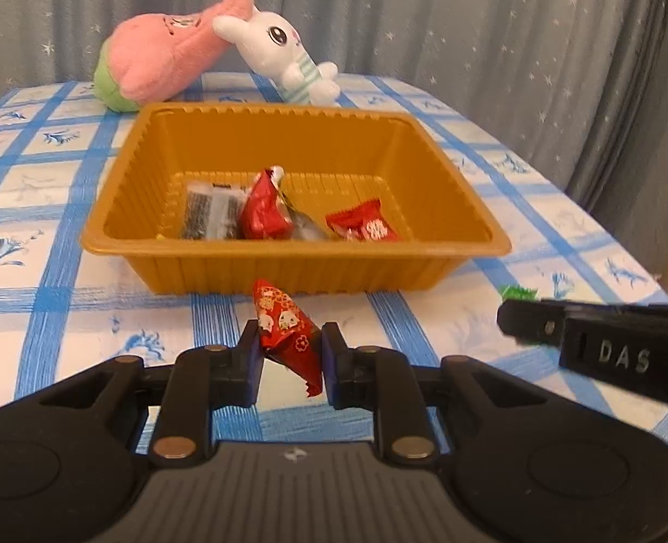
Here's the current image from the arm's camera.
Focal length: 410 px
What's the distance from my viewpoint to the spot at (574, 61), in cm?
91.3 cm
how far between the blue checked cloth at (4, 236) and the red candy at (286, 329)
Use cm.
28.7 cm
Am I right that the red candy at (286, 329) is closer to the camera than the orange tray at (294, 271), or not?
yes
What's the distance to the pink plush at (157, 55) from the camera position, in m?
0.408 m
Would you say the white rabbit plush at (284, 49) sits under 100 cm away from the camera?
yes
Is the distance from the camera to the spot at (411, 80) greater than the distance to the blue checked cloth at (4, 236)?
yes
